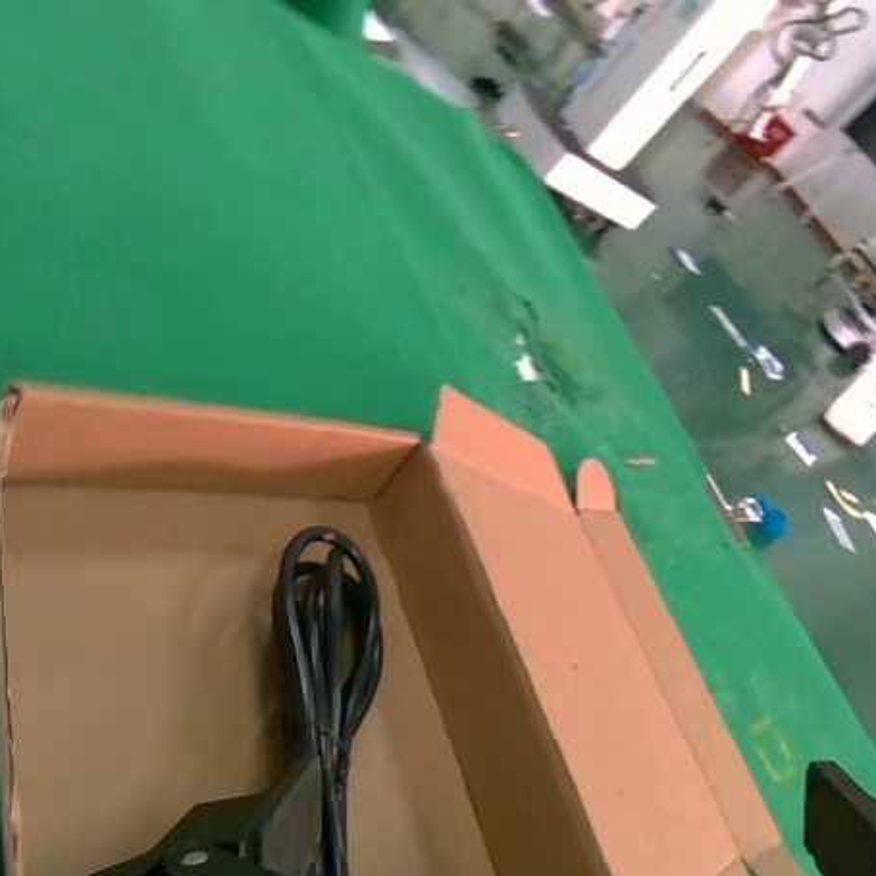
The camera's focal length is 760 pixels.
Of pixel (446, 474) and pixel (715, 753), pixel (446, 474) is higher.
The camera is 267 mm above the tabletop.
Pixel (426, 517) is 31 mm above the tabletop.
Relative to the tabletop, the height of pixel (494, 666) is 35 mm.
